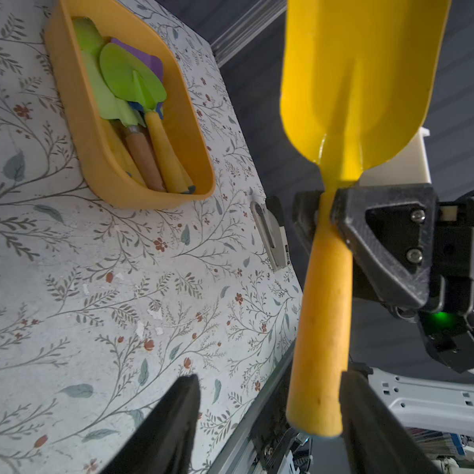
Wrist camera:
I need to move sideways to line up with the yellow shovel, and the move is 45 millimeters to the right.
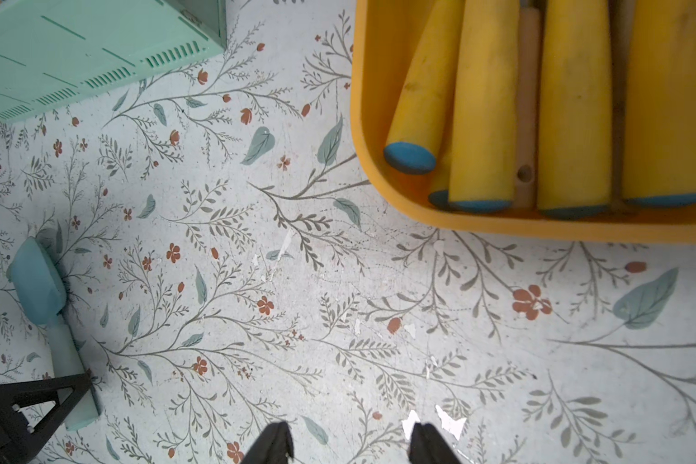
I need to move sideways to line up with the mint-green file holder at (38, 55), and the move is 249 millimeters to the left.
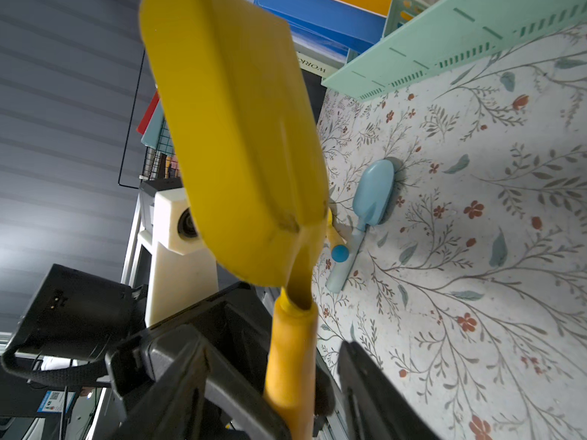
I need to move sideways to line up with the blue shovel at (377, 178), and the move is 145 millimeters to the right.
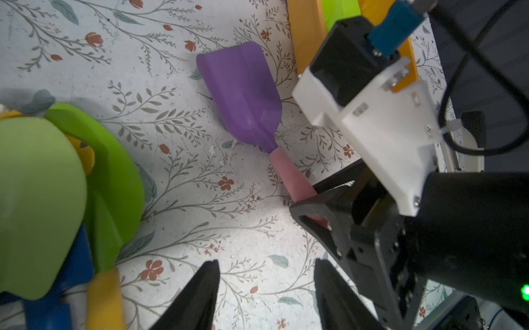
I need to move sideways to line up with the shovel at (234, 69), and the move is 28 millimeters to the left.
